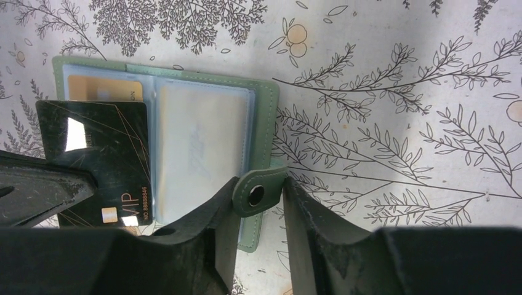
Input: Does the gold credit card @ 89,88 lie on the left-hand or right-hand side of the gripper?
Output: left
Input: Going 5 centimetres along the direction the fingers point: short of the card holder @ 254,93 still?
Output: no
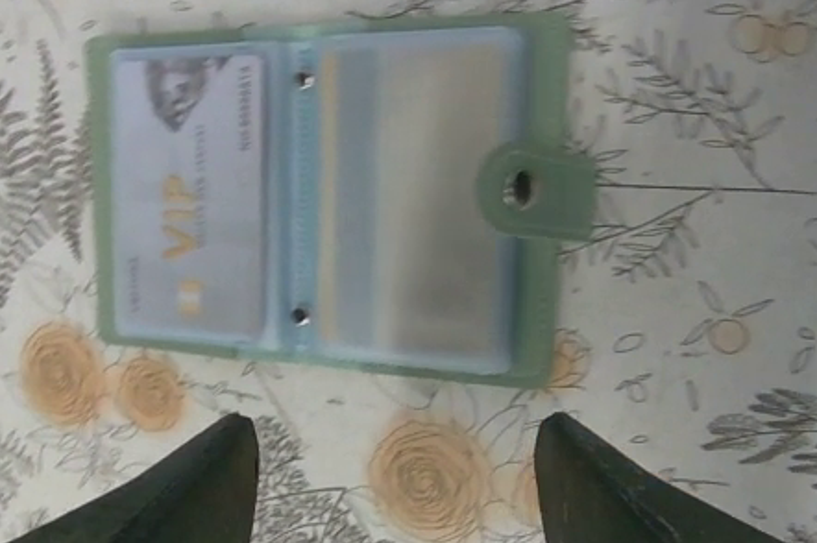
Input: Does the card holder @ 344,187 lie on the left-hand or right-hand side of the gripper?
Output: left
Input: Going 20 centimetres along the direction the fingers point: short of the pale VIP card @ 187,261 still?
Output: no
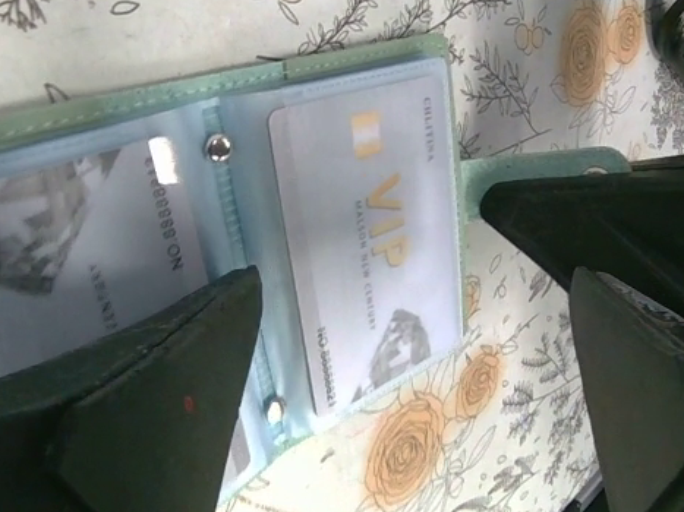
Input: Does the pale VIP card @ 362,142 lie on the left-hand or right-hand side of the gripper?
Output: left
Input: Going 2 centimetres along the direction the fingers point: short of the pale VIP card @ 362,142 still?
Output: yes
